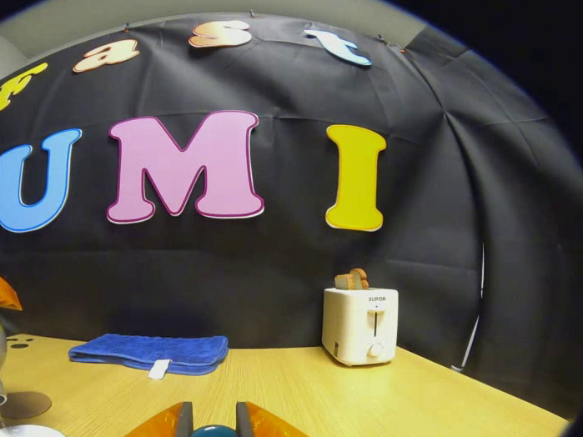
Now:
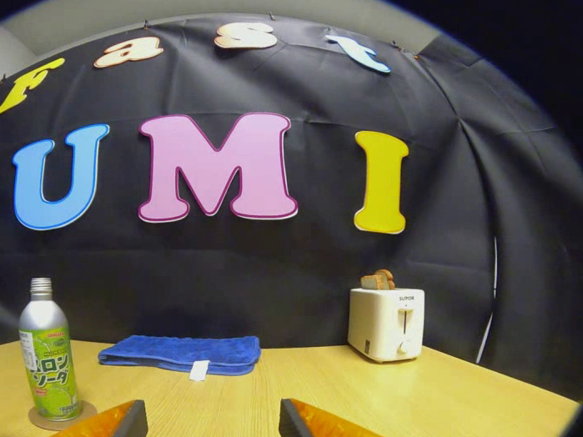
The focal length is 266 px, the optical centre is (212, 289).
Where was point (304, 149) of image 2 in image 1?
[272, 146]
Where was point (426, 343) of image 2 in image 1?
[403, 346]
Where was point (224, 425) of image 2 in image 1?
hidden
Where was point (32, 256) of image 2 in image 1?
[11, 257]
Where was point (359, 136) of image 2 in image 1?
[332, 130]
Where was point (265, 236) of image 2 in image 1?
[233, 235]
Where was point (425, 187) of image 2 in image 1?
[405, 182]
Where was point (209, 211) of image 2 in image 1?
[174, 211]
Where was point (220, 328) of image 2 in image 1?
[191, 327]
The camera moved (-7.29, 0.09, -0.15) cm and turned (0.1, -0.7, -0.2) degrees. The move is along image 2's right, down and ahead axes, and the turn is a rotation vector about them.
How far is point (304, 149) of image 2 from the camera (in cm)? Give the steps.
Match in image 1: (272, 146)
Lens distortion: too large to triangulate
Estimated depth ≈ 55.2 cm
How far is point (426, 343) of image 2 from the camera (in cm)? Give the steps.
Match in image 1: (403, 346)
Lens distortion: too large to triangulate
Estimated depth ≈ 58.3 cm
